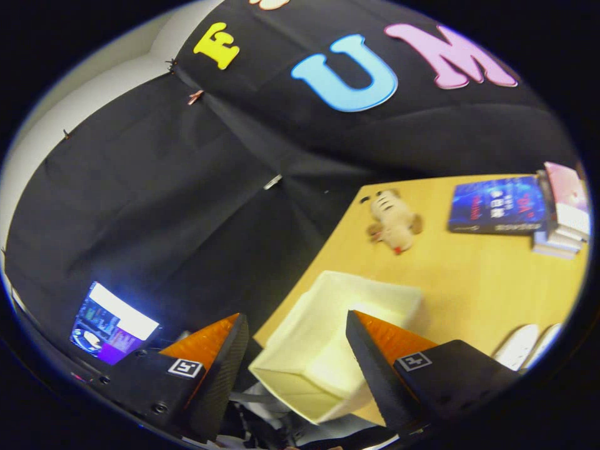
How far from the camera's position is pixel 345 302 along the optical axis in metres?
0.400

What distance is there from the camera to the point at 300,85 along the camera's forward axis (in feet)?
2.140

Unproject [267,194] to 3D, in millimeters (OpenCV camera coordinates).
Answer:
(-180, -197, 1109)

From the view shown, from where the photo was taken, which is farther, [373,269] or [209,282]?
[209,282]

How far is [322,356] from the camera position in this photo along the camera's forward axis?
36.3 centimetres

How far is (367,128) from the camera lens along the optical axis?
2.273 feet

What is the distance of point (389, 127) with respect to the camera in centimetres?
62.7

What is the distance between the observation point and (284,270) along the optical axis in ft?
3.616

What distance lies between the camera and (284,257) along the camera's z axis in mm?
1113

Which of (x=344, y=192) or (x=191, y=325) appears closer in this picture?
(x=191, y=325)

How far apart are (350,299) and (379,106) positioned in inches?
27.85

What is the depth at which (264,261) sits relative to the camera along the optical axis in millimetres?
1058

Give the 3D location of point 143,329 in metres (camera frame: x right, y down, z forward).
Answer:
(-0.704, 0.530, 0.595)

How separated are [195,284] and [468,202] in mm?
1129

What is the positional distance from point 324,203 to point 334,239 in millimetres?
471

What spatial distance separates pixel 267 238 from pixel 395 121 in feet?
2.871

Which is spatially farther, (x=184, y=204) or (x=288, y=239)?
(x=288, y=239)

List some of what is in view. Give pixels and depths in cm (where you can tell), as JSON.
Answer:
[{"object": "cream storage box", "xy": [328, 337], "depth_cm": 37.9}, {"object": "wooden table", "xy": [472, 281]}]
